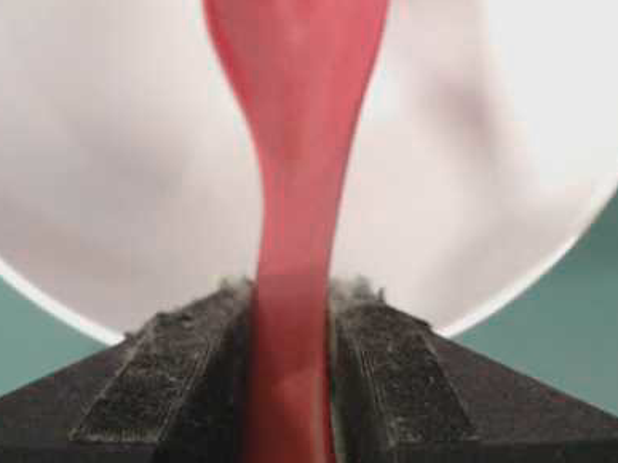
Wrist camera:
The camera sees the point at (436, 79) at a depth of 22 centimeters.
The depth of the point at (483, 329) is 26 centimeters.
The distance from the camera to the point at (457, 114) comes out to 21 centimeters.
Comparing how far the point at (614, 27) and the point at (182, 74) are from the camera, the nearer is the point at (614, 27).
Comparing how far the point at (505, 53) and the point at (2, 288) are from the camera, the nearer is the point at (505, 53).
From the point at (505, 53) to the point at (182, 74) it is 7 centimeters.
